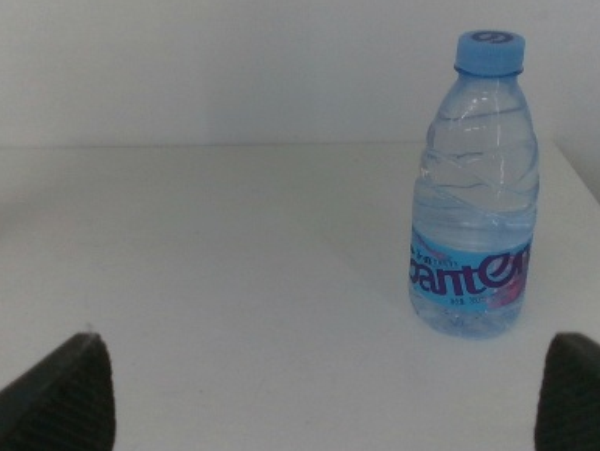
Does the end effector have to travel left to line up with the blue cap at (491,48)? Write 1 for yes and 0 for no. 0
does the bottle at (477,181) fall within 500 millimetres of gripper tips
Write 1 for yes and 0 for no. 1
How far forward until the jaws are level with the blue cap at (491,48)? 24.2 centimetres
